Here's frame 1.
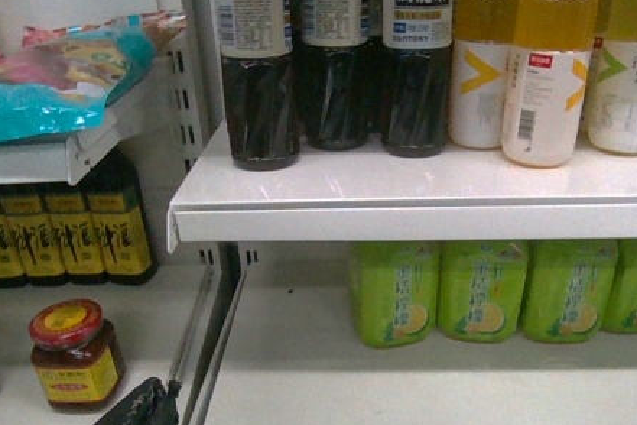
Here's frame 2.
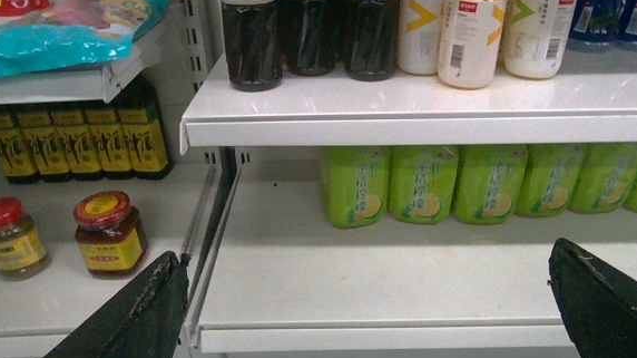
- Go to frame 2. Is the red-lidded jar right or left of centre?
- left
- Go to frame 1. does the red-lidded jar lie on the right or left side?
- left
